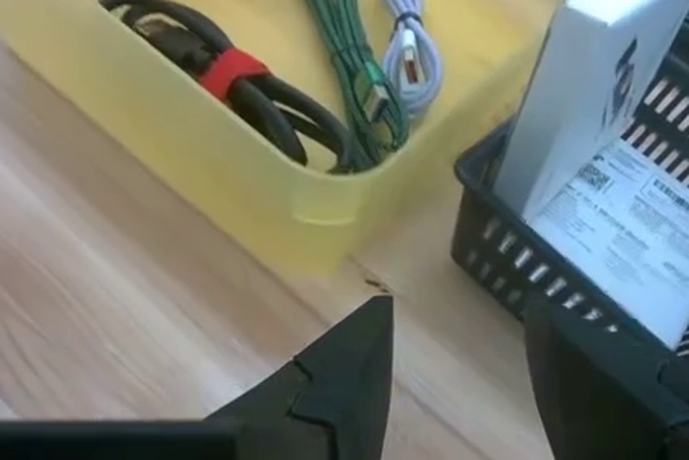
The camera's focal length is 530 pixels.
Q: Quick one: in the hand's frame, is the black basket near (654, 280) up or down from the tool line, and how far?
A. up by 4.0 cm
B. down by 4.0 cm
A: B
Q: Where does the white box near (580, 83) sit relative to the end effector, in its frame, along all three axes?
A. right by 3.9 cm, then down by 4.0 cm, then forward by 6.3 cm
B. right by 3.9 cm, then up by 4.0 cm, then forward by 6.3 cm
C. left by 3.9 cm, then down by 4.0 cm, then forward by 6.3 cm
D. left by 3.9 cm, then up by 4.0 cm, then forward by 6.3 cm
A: B
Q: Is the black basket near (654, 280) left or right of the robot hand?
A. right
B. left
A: A
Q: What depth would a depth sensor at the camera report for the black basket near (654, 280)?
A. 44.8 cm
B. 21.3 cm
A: B
